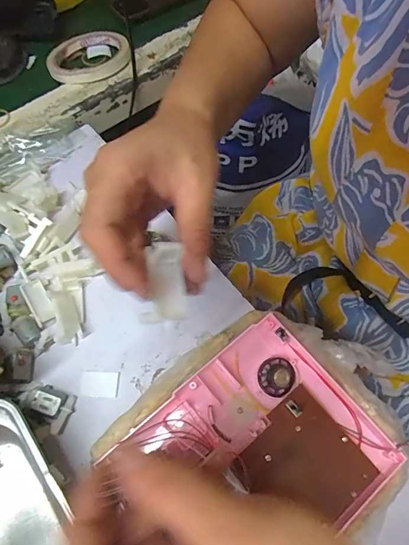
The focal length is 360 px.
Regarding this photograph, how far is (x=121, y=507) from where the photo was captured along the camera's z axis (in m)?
0.142

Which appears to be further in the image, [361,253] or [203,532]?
[361,253]

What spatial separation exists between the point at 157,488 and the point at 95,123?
0.414 m

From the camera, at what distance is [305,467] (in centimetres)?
24.0

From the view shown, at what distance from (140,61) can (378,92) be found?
33.4 centimetres

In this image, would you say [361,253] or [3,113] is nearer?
[361,253]

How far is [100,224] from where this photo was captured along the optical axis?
17.1 centimetres

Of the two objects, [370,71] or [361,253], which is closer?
[370,71]

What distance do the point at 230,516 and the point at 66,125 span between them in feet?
1.333

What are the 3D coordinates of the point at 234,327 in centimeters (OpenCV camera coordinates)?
(2.3, 4.2, 27.8)

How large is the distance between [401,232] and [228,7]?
0.859 feet

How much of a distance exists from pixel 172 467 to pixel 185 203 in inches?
5.08

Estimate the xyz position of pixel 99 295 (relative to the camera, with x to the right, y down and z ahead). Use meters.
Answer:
(-0.097, 0.022, 0.335)

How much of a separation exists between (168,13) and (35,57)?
19.6 cm

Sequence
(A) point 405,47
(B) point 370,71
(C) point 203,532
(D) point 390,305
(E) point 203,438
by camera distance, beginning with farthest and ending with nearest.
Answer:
1. (D) point 390,305
2. (E) point 203,438
3. (B) point 370,71
4. (A) point 405,47
5. (C) point 203,532

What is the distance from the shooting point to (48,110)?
0.405 m

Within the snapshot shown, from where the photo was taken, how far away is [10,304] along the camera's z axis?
12.34 inches

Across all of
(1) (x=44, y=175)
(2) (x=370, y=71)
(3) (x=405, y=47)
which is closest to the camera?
(3) (x=405, y=47)

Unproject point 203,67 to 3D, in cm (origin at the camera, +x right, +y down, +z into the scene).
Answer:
(-0.1, -16.3, 28.8)

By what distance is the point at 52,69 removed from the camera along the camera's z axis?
0.429 m

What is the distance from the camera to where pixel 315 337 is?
0.284m

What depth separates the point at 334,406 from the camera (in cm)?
26.7

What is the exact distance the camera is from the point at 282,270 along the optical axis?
0.399 metres
